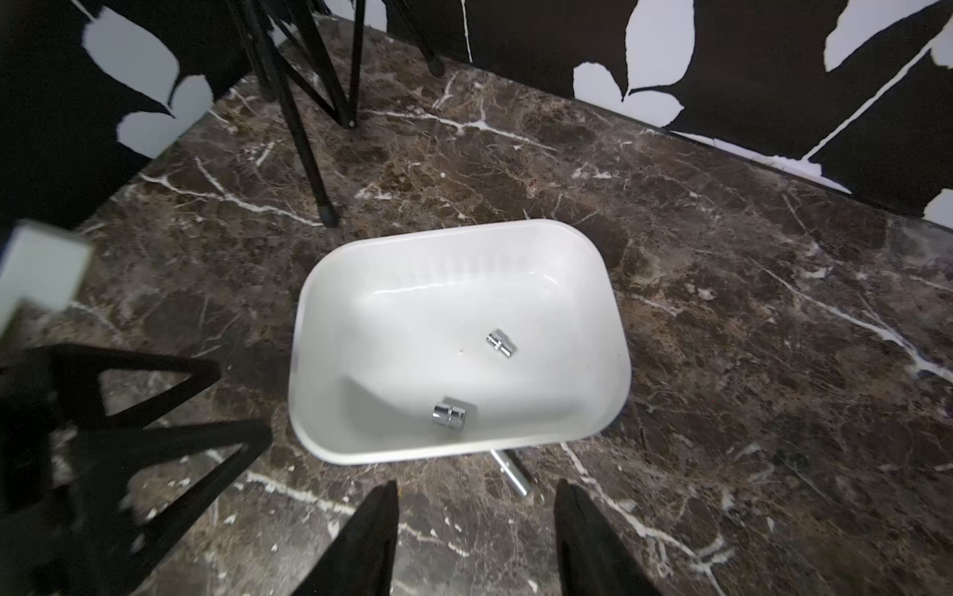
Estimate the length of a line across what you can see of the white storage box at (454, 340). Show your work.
True size ≈ 23.9 cm
Edge pixels: (291, 359), (620, 322)
Size in pixels = √((620 − 291)² + (359 − 322)²) = 331 px
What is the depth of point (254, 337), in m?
0.330
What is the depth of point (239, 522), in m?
0.272
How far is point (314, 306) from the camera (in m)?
0.271
